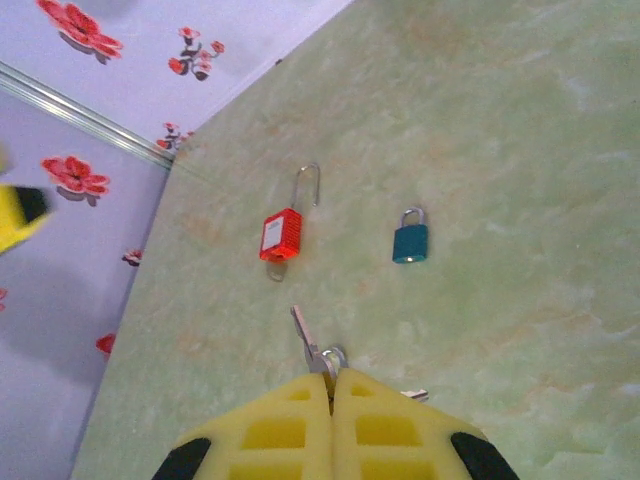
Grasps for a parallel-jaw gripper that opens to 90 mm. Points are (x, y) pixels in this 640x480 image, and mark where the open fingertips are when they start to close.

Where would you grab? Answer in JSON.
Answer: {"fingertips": [[261, 263], [307, 202]]}

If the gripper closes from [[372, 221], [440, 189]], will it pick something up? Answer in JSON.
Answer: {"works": false, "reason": "misses"}

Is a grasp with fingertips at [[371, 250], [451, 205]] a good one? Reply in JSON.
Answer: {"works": false, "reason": "slips"}

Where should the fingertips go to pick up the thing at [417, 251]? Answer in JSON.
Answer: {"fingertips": [[387, 250], [442, 241]]}

